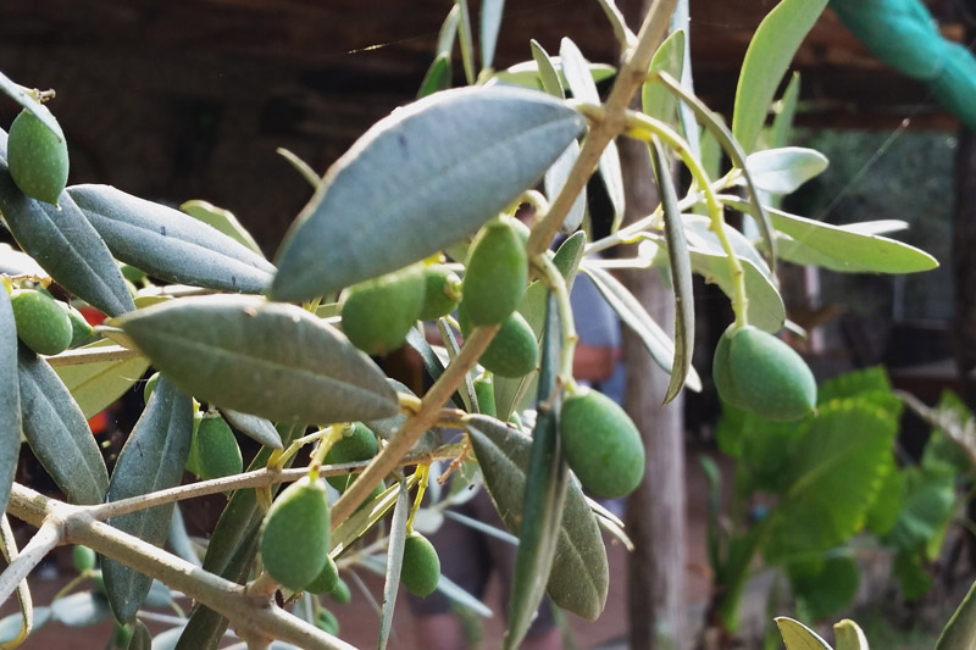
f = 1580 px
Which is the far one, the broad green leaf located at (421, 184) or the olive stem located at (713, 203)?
olive stem
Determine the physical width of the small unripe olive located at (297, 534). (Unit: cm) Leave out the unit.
1.2
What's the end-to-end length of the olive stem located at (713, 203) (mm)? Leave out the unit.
40
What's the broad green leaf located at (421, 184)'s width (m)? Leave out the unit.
0.021
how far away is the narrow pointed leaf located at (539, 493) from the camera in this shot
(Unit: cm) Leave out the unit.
26.1
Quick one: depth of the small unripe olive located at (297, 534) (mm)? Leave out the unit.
271
